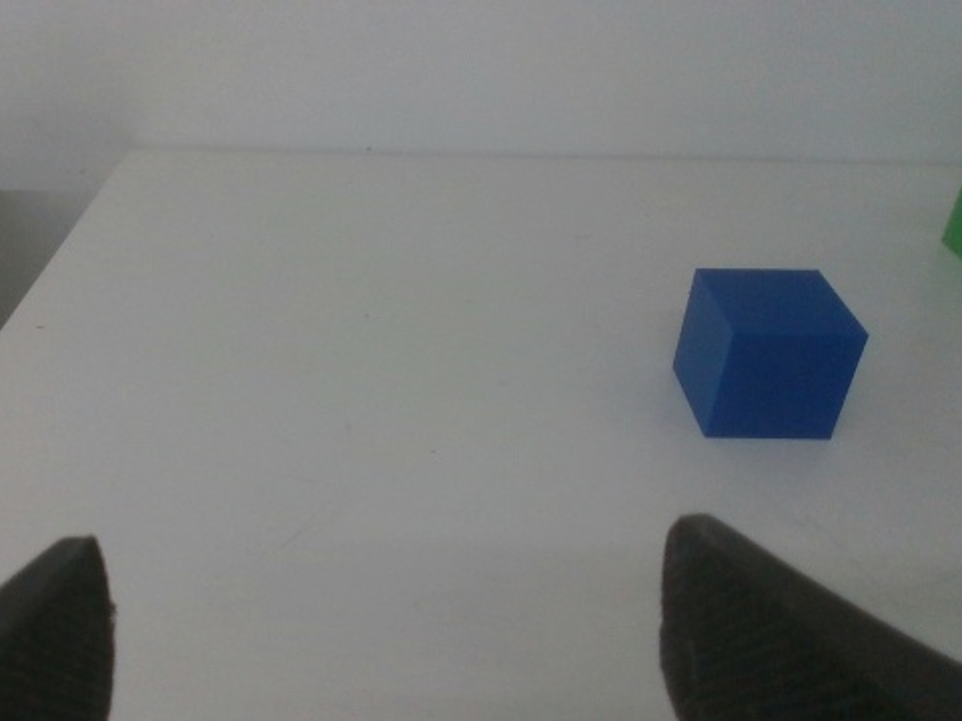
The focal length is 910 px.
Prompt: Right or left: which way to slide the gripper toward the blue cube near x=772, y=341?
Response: right

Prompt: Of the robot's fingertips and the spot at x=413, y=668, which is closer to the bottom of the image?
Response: the spot at x=413, y=668

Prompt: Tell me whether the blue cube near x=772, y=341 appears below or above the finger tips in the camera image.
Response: above

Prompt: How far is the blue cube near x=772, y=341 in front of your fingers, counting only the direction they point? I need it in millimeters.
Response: 210

